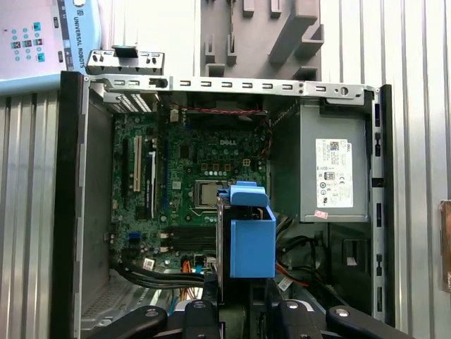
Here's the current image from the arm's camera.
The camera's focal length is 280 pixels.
[request] Which way, left or right, should the white sticker @ column 334, row 152 be dragged across the image to reach the motherboard @ column 174, row 155?
[reply] left
[request] Is the width of the white sticker @ column 334, row 152 over 7 cm? Return a boolean.
[reply] False
